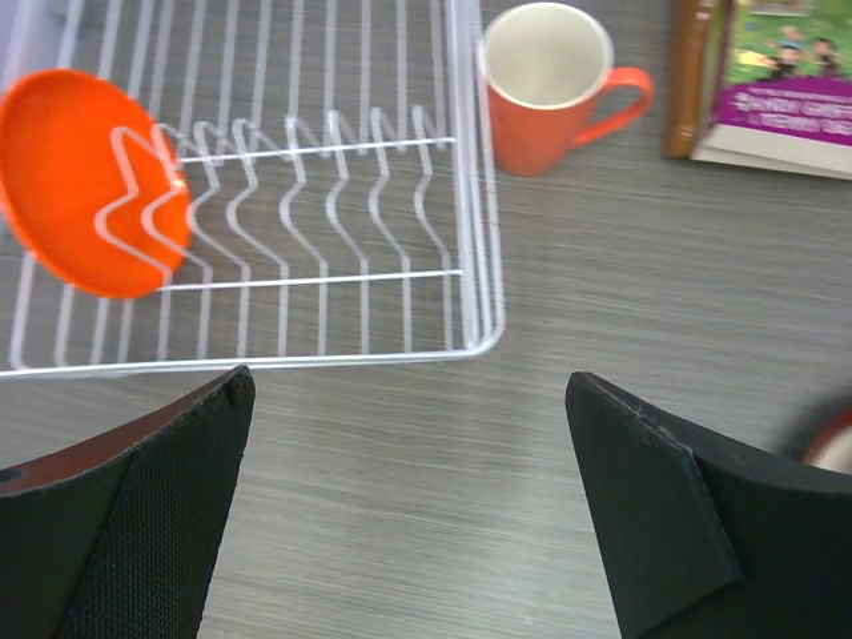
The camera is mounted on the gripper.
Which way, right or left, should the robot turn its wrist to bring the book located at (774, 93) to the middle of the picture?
right
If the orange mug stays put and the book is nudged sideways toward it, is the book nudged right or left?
left
